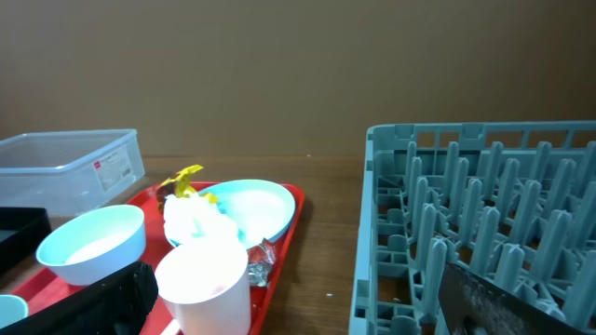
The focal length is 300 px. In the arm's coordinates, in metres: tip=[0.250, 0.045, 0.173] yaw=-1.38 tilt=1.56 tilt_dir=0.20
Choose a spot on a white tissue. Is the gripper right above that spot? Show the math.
White tissue: pixel (196, 220)
Where the gripper would land: below the image
Error right in the image: about -0.146 m
Error up in the image: about 0.253 m
Image right, in the arm's axes = (cos(yaw), sin(yaw)) = (cos(-1.38), sin(-1.38)) = (0.190, -0.982)
Image up, in the arm's axes = (-sin(yaw), cos(yaw)) = (0.982, 0.190)
Move = error right * image right + error up * image up = -0.146 * (0.190, -0.982) + 0.253 * (0.982, 0.190) = (0.221, 0.191) m
Target = tip + move = (0.250, 0.045) + (0.221, 0.191) = (0.471, 0.236) m
Length of the move = sqrt(0.221^2 + 0.191^2) = 0.292 m
Lined up (within 0.02 m)? 0.292 >= 0.02, so no
